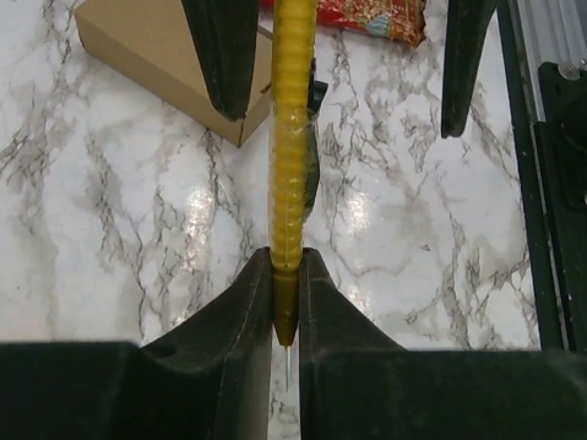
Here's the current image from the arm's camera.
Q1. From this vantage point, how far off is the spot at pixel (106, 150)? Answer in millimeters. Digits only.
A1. 424

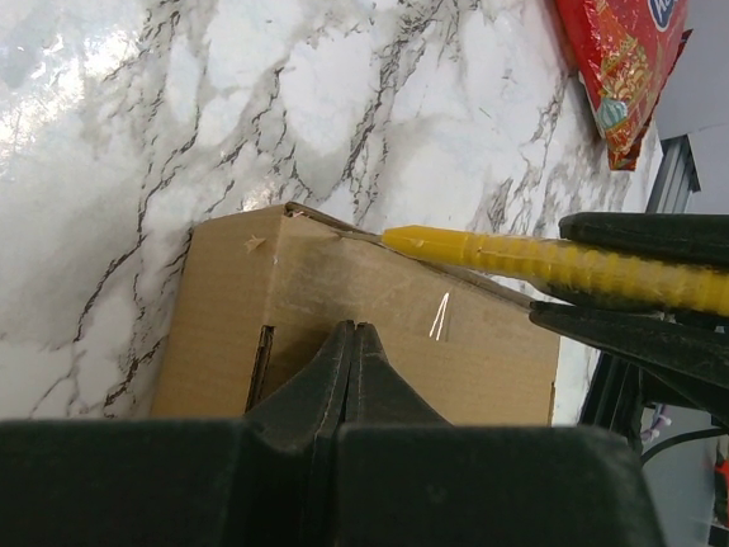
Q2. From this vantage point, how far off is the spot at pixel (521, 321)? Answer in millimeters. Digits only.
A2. 224

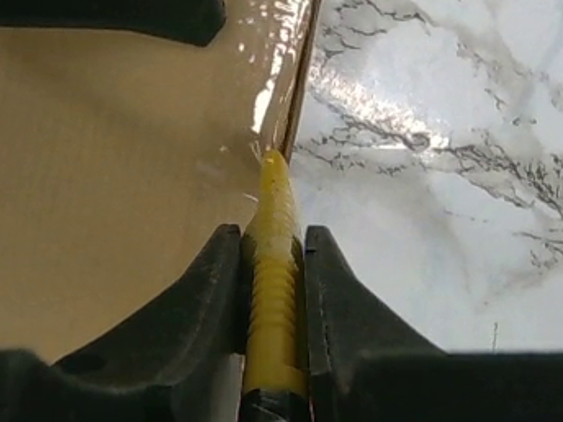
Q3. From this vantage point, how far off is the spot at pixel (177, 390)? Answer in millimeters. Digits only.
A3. 64

